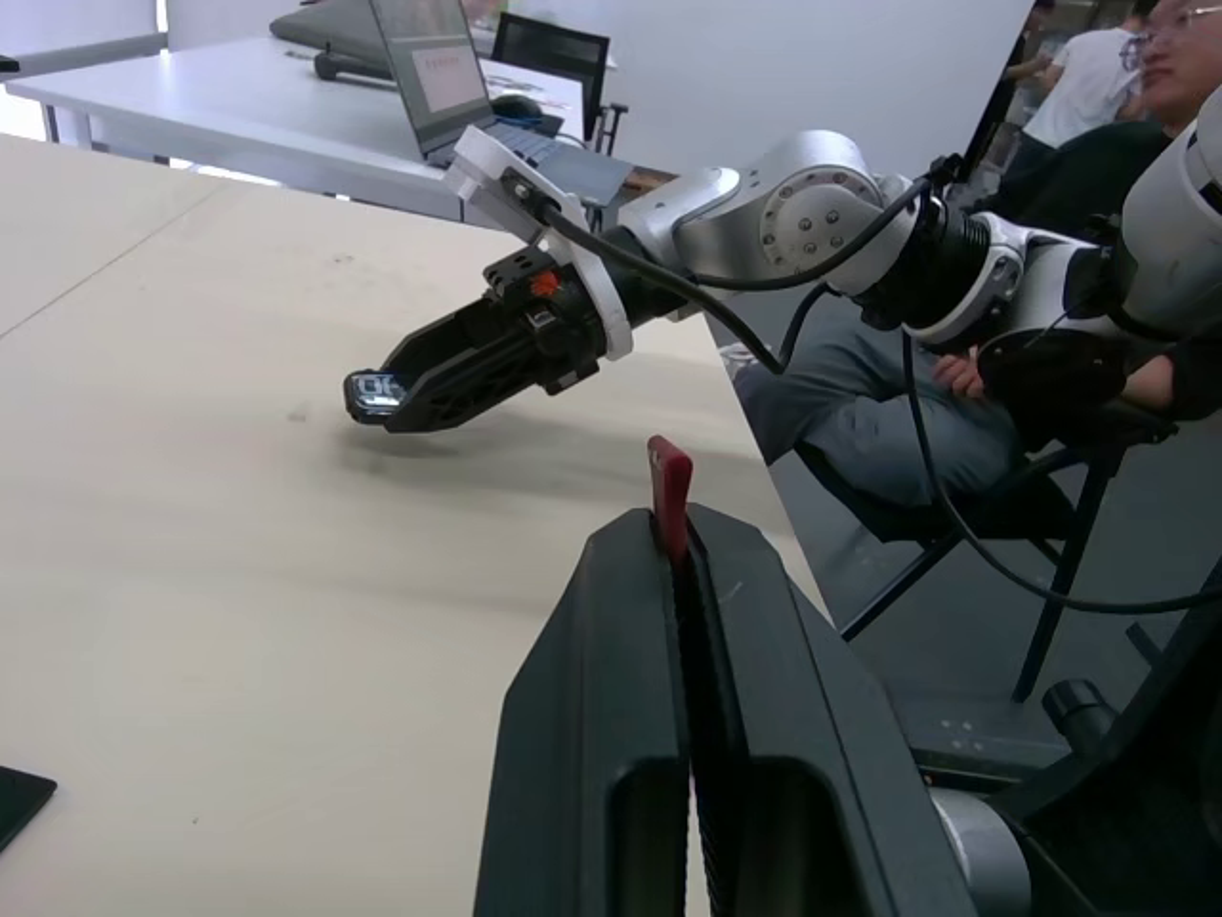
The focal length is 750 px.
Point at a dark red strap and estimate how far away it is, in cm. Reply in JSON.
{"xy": [669, 459], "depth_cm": 8.1}
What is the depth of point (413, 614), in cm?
27.2
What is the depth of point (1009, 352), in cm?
35.3
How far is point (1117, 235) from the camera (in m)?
0.32
